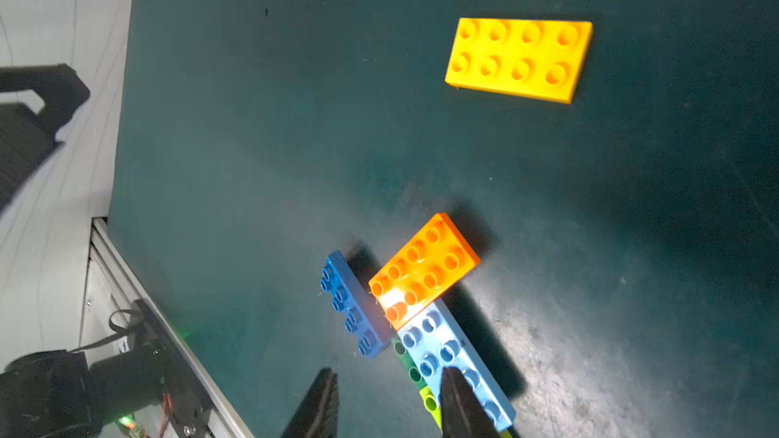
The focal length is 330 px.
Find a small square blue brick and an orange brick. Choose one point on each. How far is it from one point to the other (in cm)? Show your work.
Small square blue brick: at (367, 324), depth ≈ 20.2 cm
Orange brick: at (435, 259), depth ≈ 18.1 cm
Difference in the image plane ≈ 5.5 cm
Depth difference = 20.2 − 18.1 = 2.1 cm
Total distance = √(difference in the image plane² + depth difference²) = √(5.5² + 2.1²) = 5.9 cm
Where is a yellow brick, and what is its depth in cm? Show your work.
Location: (510, 56)
Edges: (454, 44), (582, 63)
Apparent span = √((582 − 454)² + (63 − 44)²) = 129 px
True span ≈ 6.4 cm
Depth = focal length × true span ÷ apparent span = 330 × 6.4 ÷ 129 = 16.4 cm
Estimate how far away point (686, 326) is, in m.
0.137
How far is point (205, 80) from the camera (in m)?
0.355
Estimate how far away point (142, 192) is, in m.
0.457
